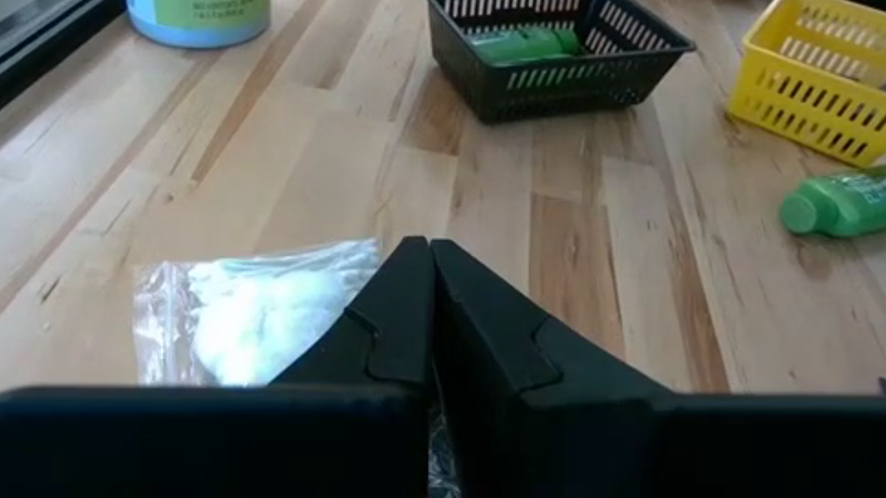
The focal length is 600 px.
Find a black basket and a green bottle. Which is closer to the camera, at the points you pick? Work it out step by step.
Black basket: at (606, 77), depth ≈ 38.5 cm
Green bottle: at (852, 204), depth ≈ 31.8 cm
Comparison: 31.8 < 38.5
Closer to the camera: green bottle
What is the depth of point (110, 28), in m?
0.445
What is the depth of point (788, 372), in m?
0.263
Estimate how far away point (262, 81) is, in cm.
40.8
